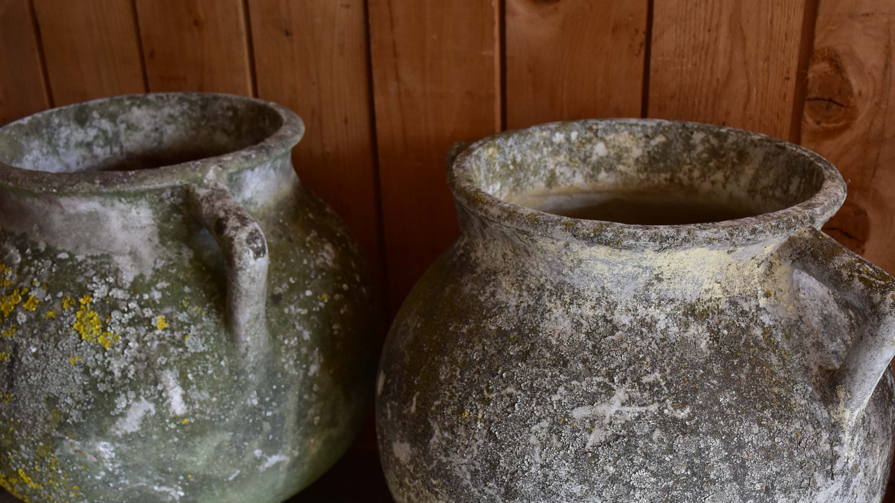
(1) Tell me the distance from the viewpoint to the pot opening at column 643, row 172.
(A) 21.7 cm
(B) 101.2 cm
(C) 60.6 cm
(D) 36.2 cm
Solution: B
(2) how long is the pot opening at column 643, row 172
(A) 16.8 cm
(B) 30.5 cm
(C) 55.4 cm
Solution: B
